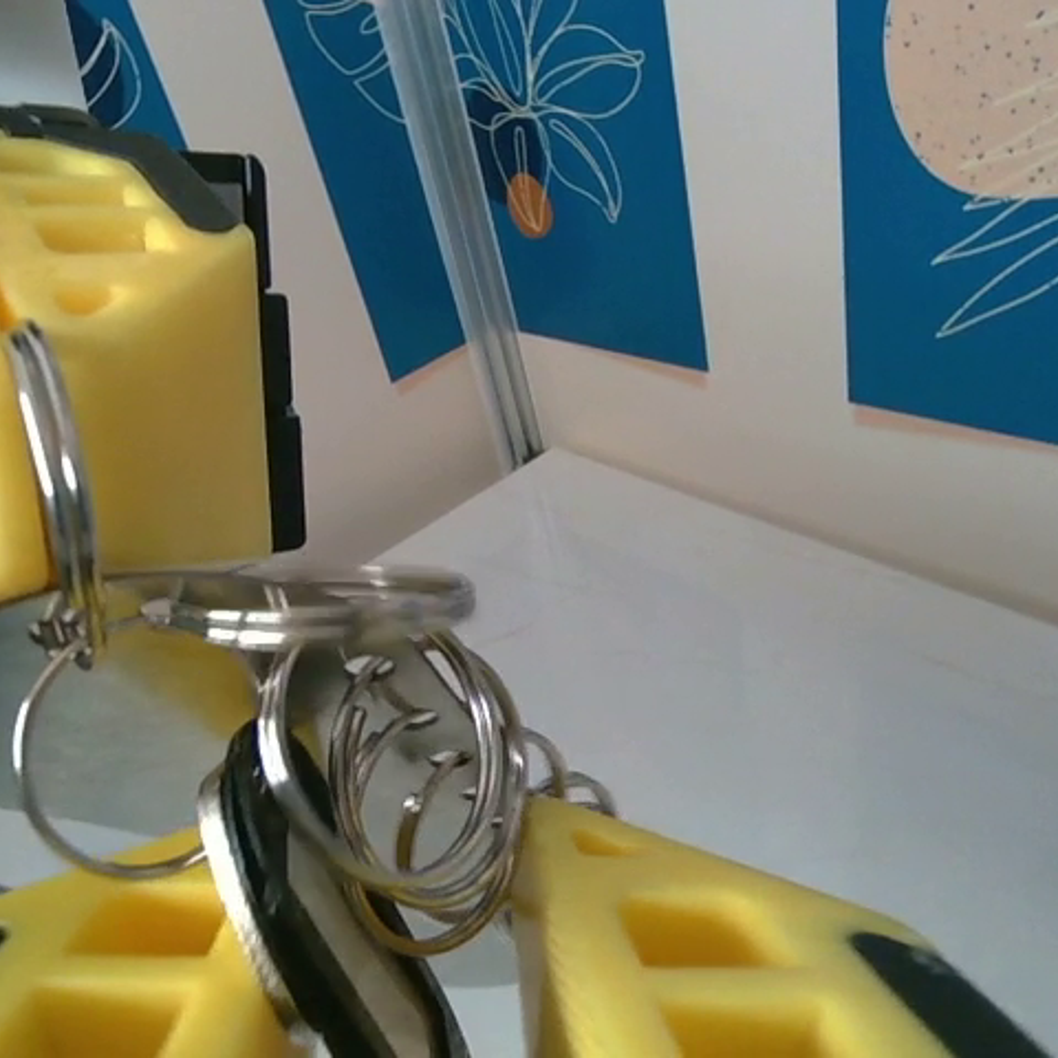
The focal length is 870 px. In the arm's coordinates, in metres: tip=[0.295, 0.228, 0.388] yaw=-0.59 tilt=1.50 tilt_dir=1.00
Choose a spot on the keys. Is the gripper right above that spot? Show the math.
Keys: pixel (270, 880)
Going straight down, the gripper lands at: (422, 838)
Error right in the picture ≈ -0.007 m
Error up in the picture ≈ -0.018 m
Picture right, in the arm's axes = (cos(yaw), sin(yaw)) = (cos(-0.59), sin(-0.59)) = (0.831, -0.556)
Picture up, in the arm's axes = (-sin(yaw), cos(yaw)) = (0.556, 0.831)
Move = error right · picture right + error up · picture up = -0.007 · (0.831, -0.556) + (-0.018) · (0.556, 0.831) = (-0.016, -0.011) m
New position = tip + move = (0.295, 0.228) + (-0.016, -0.011) = (0.279, 0.217) m
Distance to move = √((-0.016)² + (-0.011)²) = 0.019 m
Lined up (within 0.02 m)? 0.019 < 0.02, so yes
